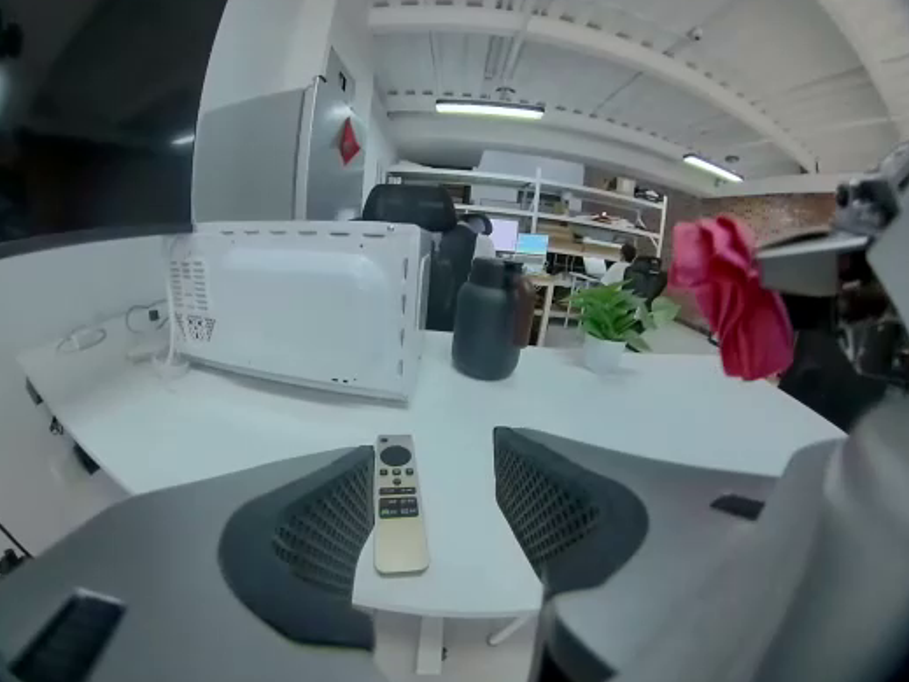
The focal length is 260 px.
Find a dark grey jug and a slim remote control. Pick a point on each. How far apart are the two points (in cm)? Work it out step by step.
Dark grey jug: pixel (486, 316), depth ≈ 44.7 cm
Slim remote control: pixel (398, 502), depth ≈ 21.2 cm
Difference in the image plane ≈ 20.7 cm
Depth difference = 44.7 - 21.2 = 23.5 cm
Distance = √(difference in the image plane² + depth difference²) = √(20.7² + 23.5²) = 31.3 cm
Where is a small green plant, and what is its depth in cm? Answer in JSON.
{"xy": [613, 319], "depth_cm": 52.1}
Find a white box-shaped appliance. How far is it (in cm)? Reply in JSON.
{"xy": [298, 305], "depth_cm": 33.1}
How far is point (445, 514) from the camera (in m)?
0.215
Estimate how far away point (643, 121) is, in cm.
256.3
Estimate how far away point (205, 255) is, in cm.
32.5
